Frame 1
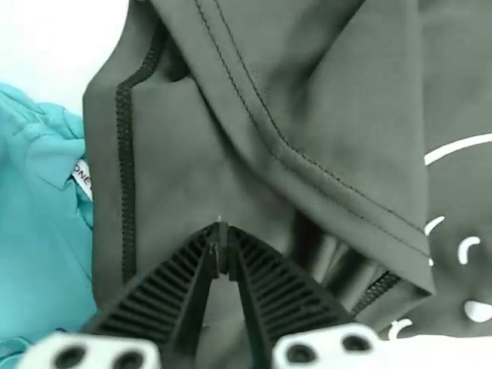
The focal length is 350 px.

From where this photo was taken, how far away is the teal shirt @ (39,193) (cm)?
15.3 centimetres.
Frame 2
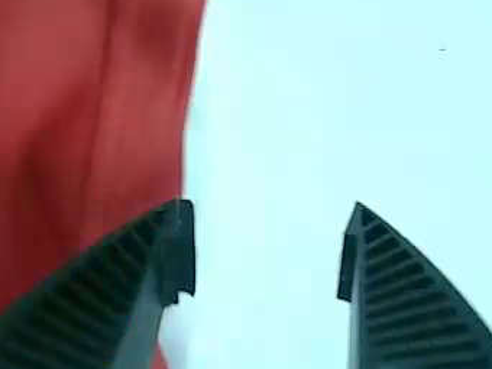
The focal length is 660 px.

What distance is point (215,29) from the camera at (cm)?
20.0 centimetres.
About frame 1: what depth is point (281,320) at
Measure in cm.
8.3 centimetres.
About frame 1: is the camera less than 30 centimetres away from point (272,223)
Yes.
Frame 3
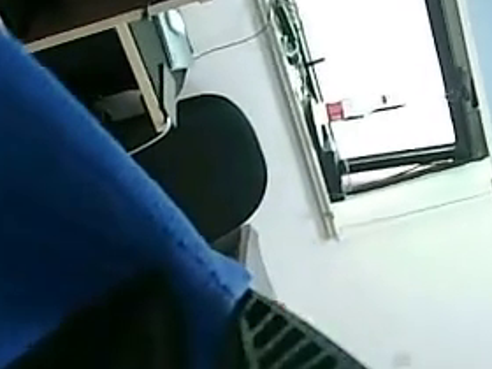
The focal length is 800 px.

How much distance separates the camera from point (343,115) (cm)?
251.4 centimetres.
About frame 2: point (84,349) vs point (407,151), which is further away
Point (407,151).
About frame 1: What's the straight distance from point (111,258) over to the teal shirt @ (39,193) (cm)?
4.2 centimetres.
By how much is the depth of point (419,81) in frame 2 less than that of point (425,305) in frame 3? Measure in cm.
235.7 centimetres.
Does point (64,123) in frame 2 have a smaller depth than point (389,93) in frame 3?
Yes.
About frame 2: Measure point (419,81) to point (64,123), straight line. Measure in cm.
12.2 centimetres.
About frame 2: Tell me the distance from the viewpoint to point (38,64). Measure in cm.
15.8 centimetres.
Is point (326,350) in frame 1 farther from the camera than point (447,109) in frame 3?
No.
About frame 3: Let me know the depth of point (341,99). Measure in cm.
251.8 centimetres.
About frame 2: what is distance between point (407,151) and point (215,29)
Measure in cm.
7.9 centimetres.
